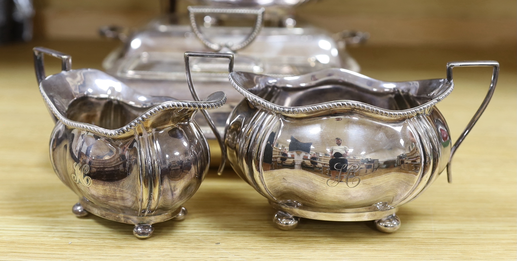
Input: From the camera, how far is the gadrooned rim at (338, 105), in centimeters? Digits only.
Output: 48.1
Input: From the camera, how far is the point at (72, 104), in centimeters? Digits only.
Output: 54.6
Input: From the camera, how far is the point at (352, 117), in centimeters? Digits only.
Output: 49.2
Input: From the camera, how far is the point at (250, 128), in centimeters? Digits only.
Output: 51.2
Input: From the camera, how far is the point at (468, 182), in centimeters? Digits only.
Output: 63.1
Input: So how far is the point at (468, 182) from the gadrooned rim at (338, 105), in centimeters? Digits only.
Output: 20.3
